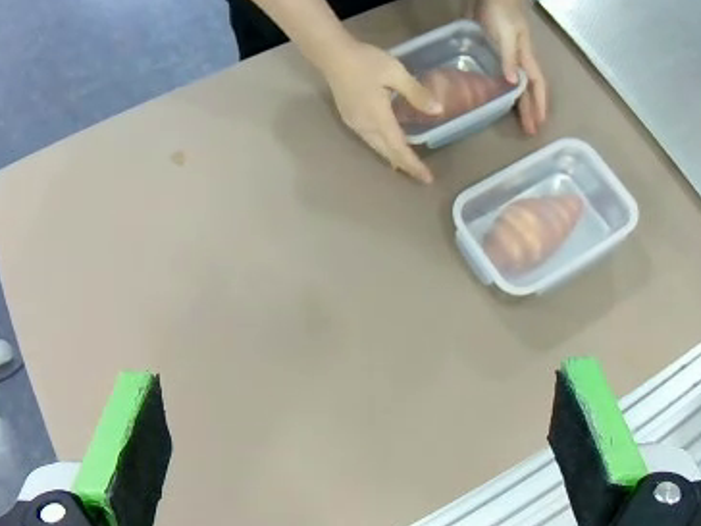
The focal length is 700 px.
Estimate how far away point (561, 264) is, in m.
0.771
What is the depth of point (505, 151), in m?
0.839
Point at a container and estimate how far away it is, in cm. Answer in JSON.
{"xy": [567, 168], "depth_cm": 79.9}
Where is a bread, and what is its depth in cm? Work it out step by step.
Location: (528, 228)
Edge pixels: (512, 205), (555, 248)
Span in the image = √((555 - 512)² + (248 - 205)²) = 61 px
True span ≈ 6.9 cm
Depth = focal length × true span / span in the image = 700 × 6.9 / 61 = 79.2 cm
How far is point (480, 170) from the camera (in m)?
0.825
